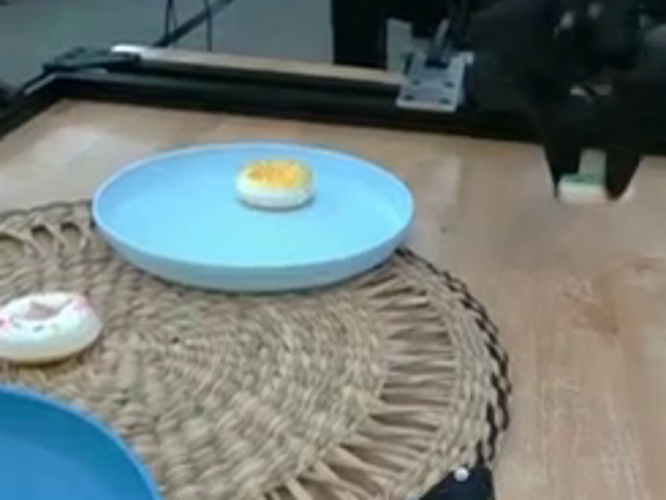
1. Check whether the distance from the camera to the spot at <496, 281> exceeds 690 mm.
no
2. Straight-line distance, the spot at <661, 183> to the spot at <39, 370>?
about 465 mm
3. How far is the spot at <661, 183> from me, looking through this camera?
about 663 mm
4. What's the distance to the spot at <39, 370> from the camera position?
about 430 mm
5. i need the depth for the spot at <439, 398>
about 407 mm
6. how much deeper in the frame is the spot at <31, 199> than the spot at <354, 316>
about 141 mm
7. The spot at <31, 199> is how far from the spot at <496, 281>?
about 303 mm
